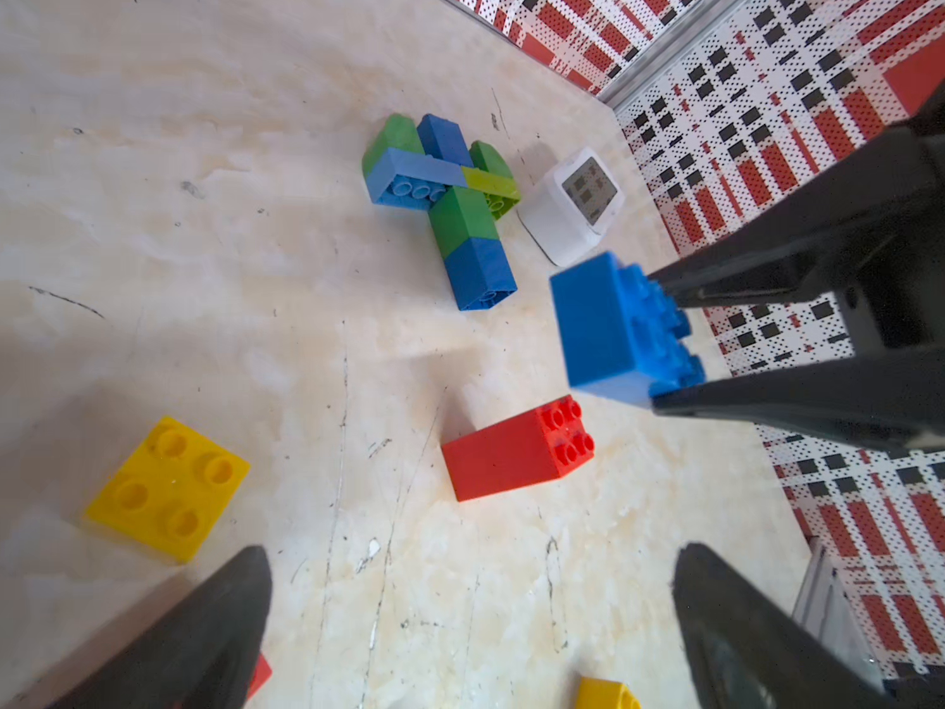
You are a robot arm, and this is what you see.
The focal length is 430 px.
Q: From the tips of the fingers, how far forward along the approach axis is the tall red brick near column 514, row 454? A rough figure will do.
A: roughly 10 cm
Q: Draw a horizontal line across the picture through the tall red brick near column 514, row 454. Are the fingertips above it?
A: no
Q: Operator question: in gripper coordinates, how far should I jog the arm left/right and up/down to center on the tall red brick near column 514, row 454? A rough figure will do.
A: right: 2 cm and down: 6 cm
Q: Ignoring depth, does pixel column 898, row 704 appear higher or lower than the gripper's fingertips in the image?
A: lower
